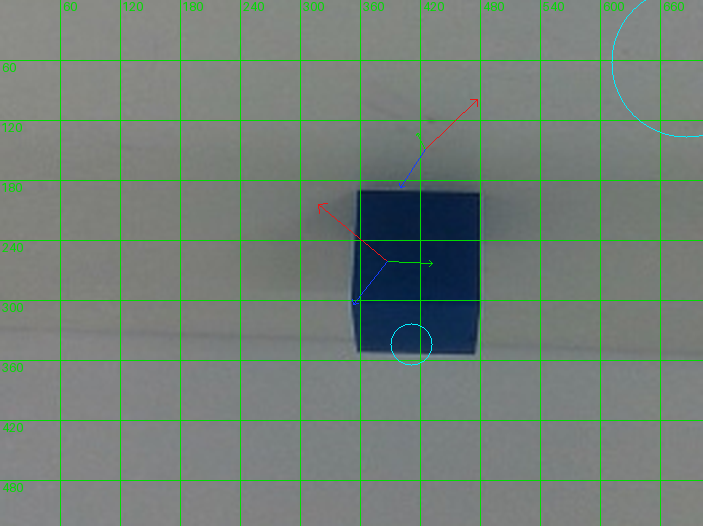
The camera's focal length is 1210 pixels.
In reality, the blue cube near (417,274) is 4.9 centimetres wide.
